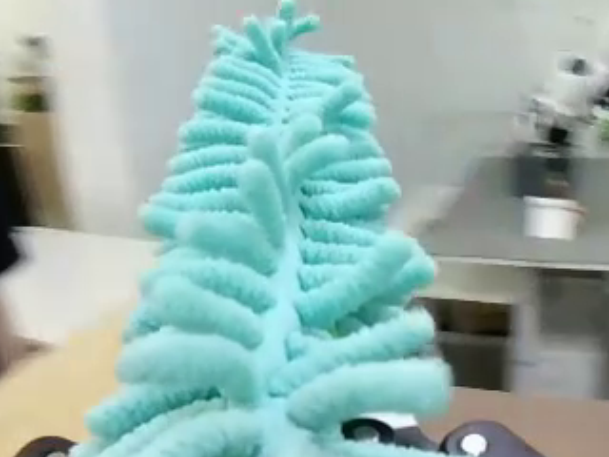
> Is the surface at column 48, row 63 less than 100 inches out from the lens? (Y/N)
Y
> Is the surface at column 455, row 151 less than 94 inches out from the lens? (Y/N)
N
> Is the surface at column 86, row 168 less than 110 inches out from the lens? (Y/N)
Y
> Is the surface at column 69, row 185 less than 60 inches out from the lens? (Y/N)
N
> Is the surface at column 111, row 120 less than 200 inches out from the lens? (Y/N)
Y
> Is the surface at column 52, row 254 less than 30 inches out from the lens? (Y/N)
N
